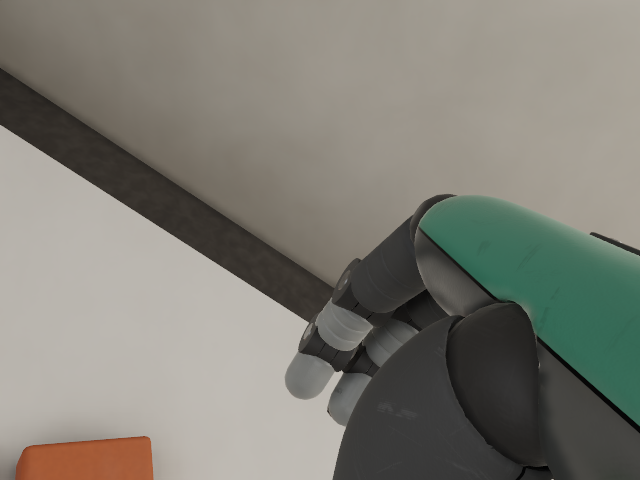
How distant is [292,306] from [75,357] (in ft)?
4.256

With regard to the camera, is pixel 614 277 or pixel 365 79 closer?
pixel 614 277

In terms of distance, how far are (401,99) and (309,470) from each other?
1146mm

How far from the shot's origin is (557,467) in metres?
0.080

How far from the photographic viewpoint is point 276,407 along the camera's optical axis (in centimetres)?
58.0

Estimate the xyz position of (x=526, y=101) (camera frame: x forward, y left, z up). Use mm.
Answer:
(1378, -560, 376)

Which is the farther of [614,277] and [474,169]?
[474,169]

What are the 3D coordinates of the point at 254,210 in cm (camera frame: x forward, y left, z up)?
(183.0, 23.6, 10.6)

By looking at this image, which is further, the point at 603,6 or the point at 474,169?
the point at 474,169

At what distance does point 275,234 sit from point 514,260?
1780mm

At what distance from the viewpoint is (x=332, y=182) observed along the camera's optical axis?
5.513 feet

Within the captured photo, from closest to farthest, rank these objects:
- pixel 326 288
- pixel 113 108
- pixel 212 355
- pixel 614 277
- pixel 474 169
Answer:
1. pixel 614 277
2. pixel 212 355
3. pixel 474 169
4. pixel 113 108
5. pixel 326 288

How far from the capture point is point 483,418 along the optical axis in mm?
89

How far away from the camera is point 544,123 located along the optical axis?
1.400m

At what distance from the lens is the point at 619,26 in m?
1.224

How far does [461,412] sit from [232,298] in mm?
572

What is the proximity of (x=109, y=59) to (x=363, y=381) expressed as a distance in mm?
1683

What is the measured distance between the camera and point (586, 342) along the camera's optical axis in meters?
0.078

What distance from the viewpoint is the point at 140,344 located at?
54.0 centimetres

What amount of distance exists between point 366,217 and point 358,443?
5.360 feet

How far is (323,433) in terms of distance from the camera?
23.31 inches

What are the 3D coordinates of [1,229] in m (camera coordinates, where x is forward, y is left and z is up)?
(0.537, 0.337, 0.011)

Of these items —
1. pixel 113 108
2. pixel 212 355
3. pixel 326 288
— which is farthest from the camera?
pixel 326 288
